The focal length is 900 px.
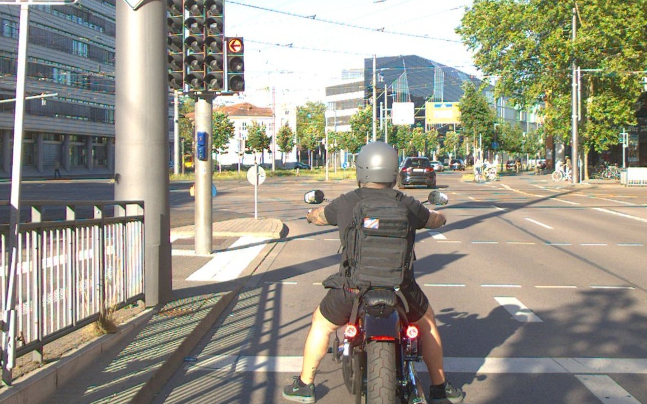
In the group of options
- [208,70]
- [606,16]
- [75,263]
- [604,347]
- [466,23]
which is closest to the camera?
[75,263]

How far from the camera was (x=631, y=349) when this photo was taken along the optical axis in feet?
24.4

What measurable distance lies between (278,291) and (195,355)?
11.6 ft

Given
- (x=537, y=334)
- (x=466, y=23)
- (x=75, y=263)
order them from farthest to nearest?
(x=466, y=23) > (x=537, y=334) > (x=75, y=263)

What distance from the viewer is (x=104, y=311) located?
275 inches

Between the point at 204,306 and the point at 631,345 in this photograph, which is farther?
the point at 204,306

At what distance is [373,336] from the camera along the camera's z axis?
4669 millimetres

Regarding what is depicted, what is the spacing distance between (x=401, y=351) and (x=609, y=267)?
9.25 metres

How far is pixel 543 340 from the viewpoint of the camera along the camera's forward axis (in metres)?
7.73

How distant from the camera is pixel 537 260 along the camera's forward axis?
13849mm

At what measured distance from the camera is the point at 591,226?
20.6m

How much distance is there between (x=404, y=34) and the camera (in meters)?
30.2

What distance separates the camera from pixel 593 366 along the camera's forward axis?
6744 mm

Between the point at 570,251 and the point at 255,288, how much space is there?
695 centimetres

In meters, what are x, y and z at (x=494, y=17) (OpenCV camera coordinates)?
(12.39, -12.81, 64.39)

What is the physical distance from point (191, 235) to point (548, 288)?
27.0 ft

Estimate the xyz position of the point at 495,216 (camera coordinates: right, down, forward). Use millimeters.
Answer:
(4527, 371, 23612)

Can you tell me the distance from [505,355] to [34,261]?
7783mm

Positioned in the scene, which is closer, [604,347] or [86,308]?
[86,308]

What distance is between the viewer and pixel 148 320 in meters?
7.91

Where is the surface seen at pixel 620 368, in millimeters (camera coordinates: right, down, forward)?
(2217, 1187, 6694)

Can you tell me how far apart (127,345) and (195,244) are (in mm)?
8950

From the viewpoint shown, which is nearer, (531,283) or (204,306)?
(204,306)
